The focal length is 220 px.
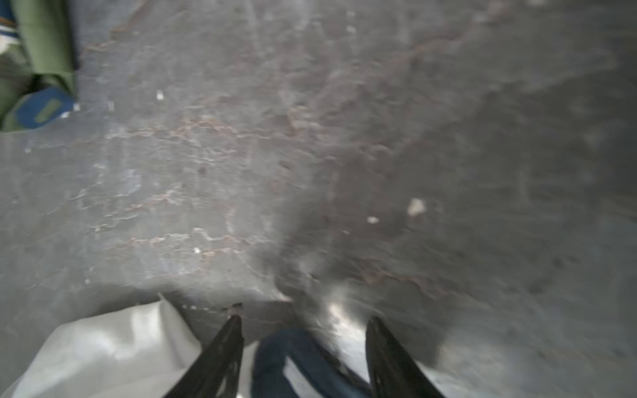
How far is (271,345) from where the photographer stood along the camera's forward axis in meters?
0.11

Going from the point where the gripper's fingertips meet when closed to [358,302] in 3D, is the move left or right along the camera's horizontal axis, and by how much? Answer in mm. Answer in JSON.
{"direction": "right", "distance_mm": 24}

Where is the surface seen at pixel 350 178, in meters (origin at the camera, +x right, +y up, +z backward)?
(0.018, 0.008, -0.090)

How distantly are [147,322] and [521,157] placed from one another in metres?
0.20

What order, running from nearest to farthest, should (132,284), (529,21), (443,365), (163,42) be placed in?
1. (529,21)
2. (443,365)
3. (163,42)
4. (132,284)

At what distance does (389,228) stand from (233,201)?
0.07 metres

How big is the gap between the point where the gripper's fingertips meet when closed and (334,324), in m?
0.02

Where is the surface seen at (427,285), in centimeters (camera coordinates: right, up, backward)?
(4.7, -3.1, -8.6)

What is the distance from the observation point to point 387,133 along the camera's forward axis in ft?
0.27

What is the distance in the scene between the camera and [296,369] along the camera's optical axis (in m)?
0.11

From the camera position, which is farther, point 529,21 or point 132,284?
point 132,284

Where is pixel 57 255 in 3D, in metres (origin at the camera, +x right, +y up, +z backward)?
(-0.198, -0.042, -0.177)

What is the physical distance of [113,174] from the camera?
0.453 feet

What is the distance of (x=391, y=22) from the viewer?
77 mm

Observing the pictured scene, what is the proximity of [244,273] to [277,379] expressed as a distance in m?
0.05

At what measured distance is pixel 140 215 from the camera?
0.444 ft

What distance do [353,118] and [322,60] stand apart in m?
0.03

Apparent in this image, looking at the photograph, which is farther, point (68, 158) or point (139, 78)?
point (68, 158)

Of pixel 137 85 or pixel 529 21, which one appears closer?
pixel 529 21

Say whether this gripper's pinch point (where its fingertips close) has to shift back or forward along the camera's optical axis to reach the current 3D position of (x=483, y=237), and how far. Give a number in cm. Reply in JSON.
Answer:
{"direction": "back", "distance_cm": 1.7}

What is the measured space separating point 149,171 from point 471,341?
0.560 ft

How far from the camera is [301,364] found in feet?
0.35

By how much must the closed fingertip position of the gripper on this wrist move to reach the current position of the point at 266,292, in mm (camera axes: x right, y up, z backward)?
(-19, 6, -18)

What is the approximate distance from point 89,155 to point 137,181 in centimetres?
4.4

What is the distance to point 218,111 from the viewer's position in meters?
0.11

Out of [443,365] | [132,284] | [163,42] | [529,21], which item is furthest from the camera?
[132,284]

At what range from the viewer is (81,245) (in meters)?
0.16
